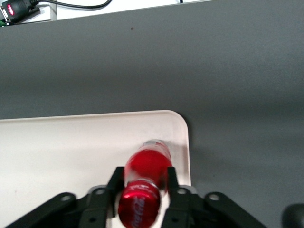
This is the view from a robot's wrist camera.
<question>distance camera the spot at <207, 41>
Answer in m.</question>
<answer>0.295 m</answer>
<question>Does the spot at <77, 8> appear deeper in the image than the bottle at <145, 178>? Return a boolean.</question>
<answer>true</answer>
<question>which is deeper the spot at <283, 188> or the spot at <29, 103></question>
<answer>the spot at <29, 103></answer>
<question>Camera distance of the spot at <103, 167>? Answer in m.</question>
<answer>0.301 m</answer>
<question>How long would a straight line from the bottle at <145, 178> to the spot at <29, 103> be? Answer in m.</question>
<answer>0.295 m</answer>
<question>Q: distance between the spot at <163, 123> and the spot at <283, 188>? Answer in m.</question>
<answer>0.206 m</answer>
